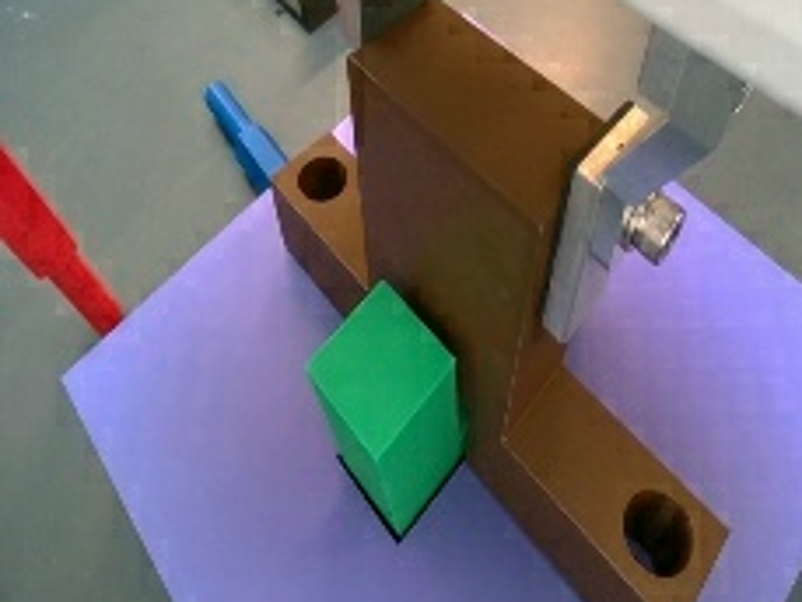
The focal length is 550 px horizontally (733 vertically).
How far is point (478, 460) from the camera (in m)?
0.191
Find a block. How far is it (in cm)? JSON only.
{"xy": [383, 386], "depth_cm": 15.0}
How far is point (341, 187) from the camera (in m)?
0.242
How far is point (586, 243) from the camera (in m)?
0.117
